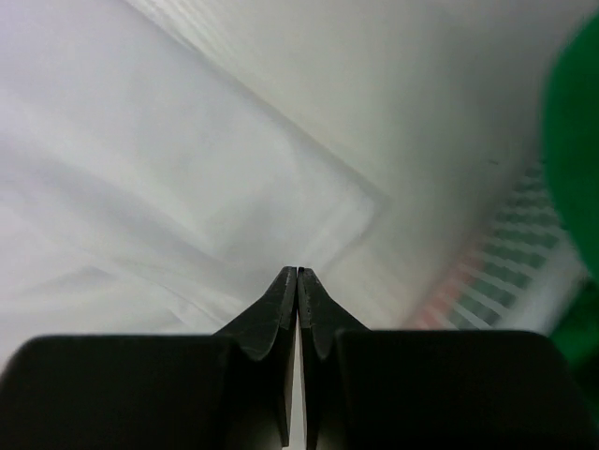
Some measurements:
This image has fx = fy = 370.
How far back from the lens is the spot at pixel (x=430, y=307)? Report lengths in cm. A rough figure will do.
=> ~23 centimeters
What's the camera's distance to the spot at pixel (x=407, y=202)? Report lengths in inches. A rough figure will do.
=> ~9 inches
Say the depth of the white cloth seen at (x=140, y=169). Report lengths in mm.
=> ~205 millimeters
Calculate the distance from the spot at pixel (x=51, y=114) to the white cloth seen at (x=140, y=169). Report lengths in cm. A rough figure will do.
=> ~5 centimeters
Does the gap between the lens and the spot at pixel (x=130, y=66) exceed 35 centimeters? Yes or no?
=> No
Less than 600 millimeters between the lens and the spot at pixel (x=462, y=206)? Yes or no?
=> Yes
